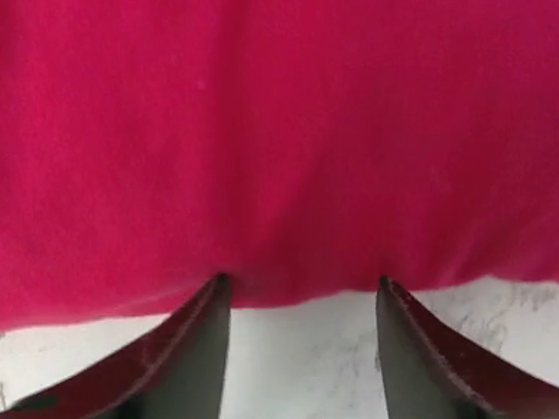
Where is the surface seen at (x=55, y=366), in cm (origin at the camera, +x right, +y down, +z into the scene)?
(-6.6, 4.6, 16.9)

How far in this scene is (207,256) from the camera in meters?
0.146

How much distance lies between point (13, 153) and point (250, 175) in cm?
5.6

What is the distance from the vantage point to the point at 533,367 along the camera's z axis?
172mm

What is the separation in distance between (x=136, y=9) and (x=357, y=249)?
81mm

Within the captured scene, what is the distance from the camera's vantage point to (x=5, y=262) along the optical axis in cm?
14.1

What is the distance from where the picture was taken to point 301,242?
14.9cm

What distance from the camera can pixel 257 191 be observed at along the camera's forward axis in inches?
5.62

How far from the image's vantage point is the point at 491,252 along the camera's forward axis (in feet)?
0.500

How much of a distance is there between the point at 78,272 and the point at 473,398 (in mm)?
103

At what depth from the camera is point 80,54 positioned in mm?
134

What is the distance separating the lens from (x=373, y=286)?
160mm

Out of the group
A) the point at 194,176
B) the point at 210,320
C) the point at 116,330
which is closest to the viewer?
the point at 210,320

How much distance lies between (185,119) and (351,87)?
1.61 inches

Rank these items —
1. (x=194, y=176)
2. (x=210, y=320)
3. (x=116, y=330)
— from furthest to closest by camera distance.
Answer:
(x=116, y=330) > (x=194, y=176) > (x=210, y=320)

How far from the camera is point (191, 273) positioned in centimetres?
14.8

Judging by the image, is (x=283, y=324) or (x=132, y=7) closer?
(x=132, y=7)

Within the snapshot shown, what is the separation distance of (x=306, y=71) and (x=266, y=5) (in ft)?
0.059

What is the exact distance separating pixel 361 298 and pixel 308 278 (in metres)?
0.020

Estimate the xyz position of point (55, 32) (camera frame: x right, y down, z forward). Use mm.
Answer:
(-51, -41, 132)

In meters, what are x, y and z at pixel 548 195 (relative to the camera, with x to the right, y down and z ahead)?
(0.070, -0.004, 0.144)

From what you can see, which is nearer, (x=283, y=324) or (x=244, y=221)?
(x=244, y=221)

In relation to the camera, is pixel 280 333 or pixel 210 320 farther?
pixel 280 333
